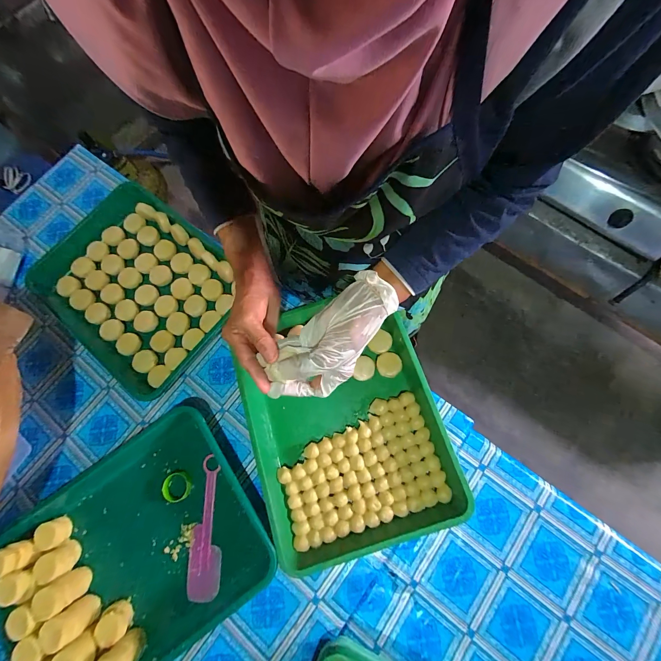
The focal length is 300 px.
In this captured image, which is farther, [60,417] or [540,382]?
[540,382]

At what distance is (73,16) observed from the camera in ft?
0.552

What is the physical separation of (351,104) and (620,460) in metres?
1.463

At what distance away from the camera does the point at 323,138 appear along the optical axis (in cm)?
18.5

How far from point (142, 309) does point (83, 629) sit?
0.465 metres

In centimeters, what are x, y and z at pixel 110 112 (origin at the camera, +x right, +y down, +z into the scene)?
(-97.2, -96.2, 132.3)

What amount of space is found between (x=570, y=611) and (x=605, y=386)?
3.350 feet

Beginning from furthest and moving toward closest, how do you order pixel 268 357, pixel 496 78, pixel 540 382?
pixel 540 382 → pixel 268 357 → pixel 496 78

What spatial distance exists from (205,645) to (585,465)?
1235mm

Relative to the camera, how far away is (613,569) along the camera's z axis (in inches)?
16.94

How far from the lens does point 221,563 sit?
1.428ft

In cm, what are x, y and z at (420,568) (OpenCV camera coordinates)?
(13.7, 36.1, 45.5)

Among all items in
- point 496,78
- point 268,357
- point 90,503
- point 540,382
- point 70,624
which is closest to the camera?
point 496,78

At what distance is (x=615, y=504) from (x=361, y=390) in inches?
44.48

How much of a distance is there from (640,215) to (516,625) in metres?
0.936

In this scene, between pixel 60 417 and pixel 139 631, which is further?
pixel 60 417

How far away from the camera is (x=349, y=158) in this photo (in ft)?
0.636

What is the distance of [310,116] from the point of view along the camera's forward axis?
0.575 ft

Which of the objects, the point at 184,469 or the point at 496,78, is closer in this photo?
the point at 496,78

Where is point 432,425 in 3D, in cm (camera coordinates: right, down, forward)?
(15.7, 14.7, 46.3)

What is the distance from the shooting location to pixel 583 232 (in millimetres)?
841

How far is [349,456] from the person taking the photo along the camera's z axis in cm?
45.8

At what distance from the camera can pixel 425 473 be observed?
1.463ft
